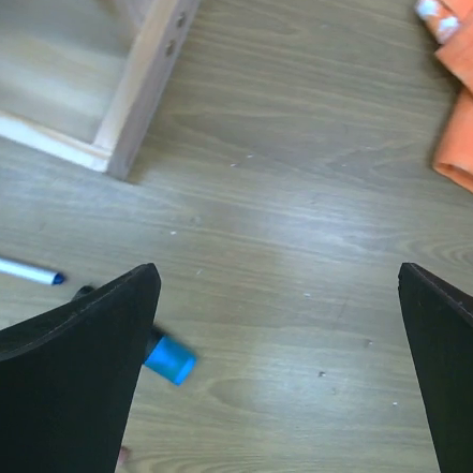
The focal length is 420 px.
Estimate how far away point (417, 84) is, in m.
0.371
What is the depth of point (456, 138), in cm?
35.2
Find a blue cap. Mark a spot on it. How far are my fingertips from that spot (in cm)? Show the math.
Where the fingertips would meet: at (276, 273), depth ≈ 14.9 cm
Blue cap: at (173, 360), depth ≈ 32.4 cm
Forward = object depth − fingertip depth = 32.4 − 14.9 = 17.5 cm
Right of the fingertips ≈ -8.7 cm
Down from the fingertips ≈ 9.1 cm
Distance = √(forward² + right² + down²) = √(17.5² + (-8.7)² + 9.1²) = 21.6 cm
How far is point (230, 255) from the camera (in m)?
0.347
